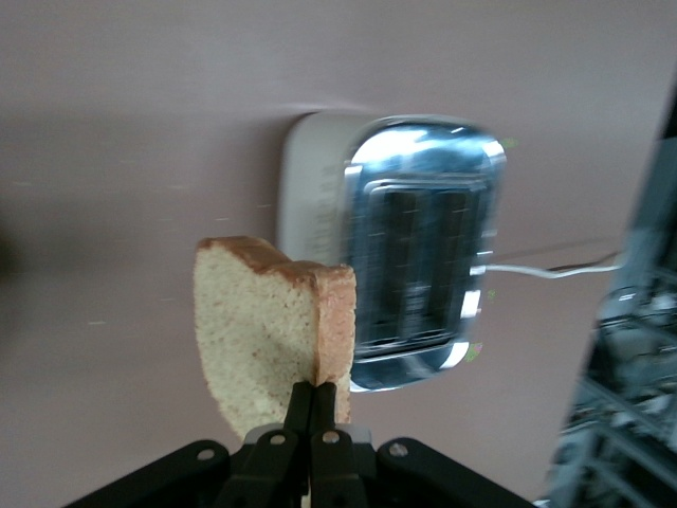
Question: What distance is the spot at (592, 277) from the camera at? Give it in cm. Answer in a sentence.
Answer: The spot at (592, 277) sits about 76.9 centimeters away.

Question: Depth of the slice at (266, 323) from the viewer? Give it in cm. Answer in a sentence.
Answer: I'd estimate 16.9 centimeters.

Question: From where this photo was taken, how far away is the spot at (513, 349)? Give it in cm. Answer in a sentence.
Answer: I'd say 74.2 centimeters.

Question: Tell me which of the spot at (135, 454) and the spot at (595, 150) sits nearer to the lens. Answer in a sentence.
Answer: The spot at (135, 454) is closer.

